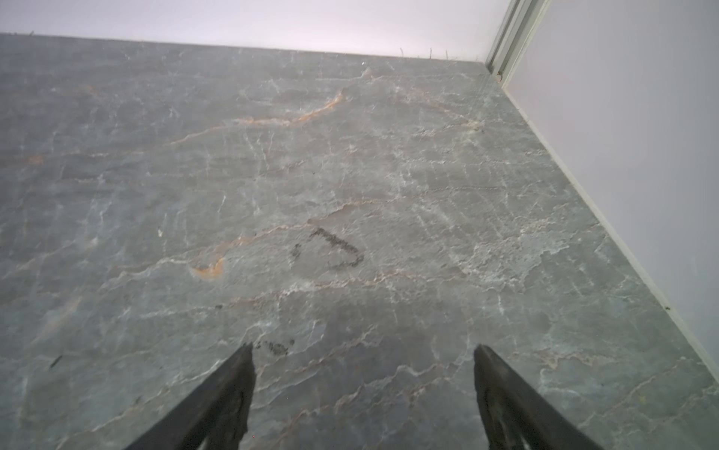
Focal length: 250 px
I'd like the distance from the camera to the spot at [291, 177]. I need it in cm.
21.2 cm
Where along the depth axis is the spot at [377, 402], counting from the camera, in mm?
129 mm
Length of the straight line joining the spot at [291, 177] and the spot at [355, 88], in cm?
15.4 cm
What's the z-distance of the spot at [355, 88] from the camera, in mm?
303 mm
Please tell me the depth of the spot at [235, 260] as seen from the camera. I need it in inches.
6.5 in
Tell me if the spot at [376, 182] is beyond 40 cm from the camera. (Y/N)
N
